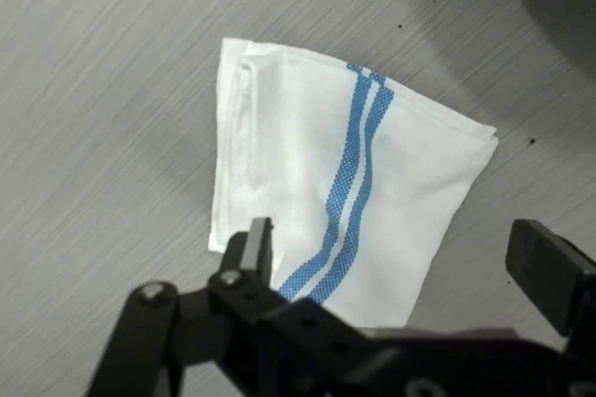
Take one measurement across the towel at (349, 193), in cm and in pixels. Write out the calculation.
True span ≈ 15.5 cm
Opposite edges: (217, 131), (443, 237)
Span in pixels = sqrt((443 - 217)^2 + (237 - 131)^2) = 250 px
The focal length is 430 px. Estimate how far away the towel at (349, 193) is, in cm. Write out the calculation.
Depth = focal length * true span / span in pixels = 430 * 15.5 / 250 = 26.7 cm
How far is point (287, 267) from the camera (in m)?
0.26
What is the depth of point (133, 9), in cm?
23.3
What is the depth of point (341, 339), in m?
0.09
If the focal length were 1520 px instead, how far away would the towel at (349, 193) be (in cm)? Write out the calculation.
Depth = focal length * true span / span in pixels = 1520 * 15.5 / 250 = 94.2 cm
